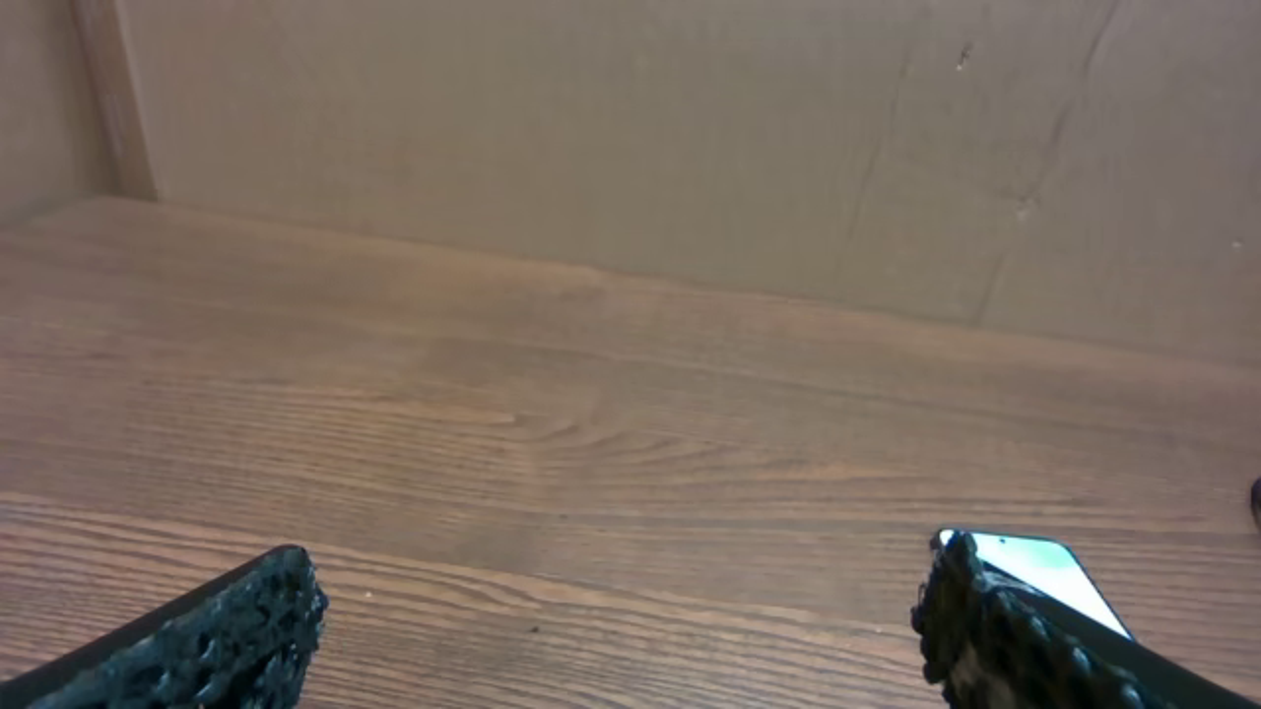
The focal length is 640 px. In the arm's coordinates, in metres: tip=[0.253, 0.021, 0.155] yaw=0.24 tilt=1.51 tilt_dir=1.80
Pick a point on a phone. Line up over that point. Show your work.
Phone: pixel (1035, 560)
Where the gripper would land: below the picture
Error right in the picture ≈ 0.241 m
Error up in the picture ≈ 0.174 m
Picture right, in the arm's axes = (cos(yaw), sin(yaw)) = (cos(0.24), sin(0.24)) = (0.971, 0.238)
Picture up, in the arm's axes = (-sin(yaw), cos(yaw)) = (-0.238, 0.971)
Move = error right × picture right + error up × picture up = 0.241 × (0.971, 0.238) + 0.174 × (-0.238, 0.971) = (0.193, 0.226) m
New position = tip + move = (0.253, 0.021) + (0.193, 0.226) = (0.446, 0.247) m
Distance to move = √(0.193² + 0.226²) = 0.297 m
Lined up before moving (within 0.02 m)? 0.297 ≥ 0.02, so no
